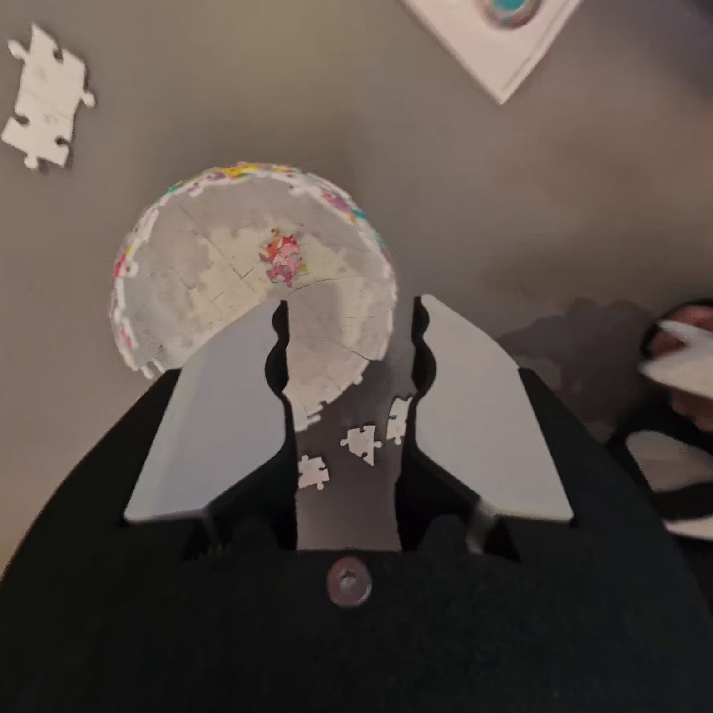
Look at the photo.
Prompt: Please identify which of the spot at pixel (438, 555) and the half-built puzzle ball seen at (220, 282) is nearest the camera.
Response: The spot at pixel (438, 555) is closer.

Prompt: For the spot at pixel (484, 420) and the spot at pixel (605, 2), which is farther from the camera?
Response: The spot at pixel (605, 2) is deeper.

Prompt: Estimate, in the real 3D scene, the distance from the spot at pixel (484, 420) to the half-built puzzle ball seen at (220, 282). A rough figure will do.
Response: Approximately 13 centimetres.

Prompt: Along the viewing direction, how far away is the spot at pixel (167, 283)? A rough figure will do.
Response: Roughly 14 centimetres from the viewpoint.

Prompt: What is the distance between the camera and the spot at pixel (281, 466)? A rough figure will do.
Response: The spot at pixel (281, 466) sits about 7 centimetres away.

